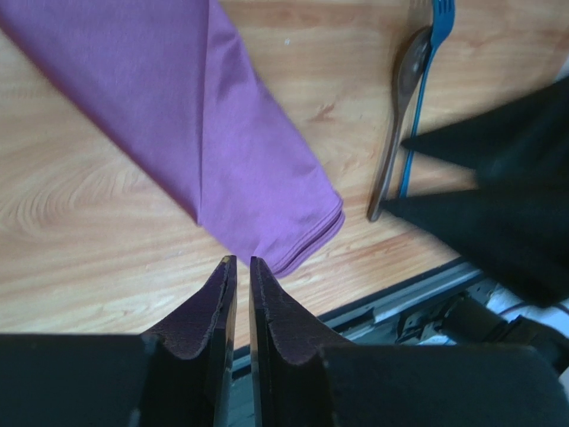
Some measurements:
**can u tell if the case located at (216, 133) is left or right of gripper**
Left

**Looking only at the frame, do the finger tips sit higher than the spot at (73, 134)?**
Nope

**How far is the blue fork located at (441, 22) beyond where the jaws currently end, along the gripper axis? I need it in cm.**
19.5 centimetres

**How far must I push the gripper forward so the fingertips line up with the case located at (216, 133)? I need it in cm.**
9.7 centimetres

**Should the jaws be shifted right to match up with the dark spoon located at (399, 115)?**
Yep

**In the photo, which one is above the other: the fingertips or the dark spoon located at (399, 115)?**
The dark spoon located at (399, 115)

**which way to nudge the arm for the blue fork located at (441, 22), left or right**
Right

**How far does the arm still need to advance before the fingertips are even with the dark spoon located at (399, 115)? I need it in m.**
0.177 metres

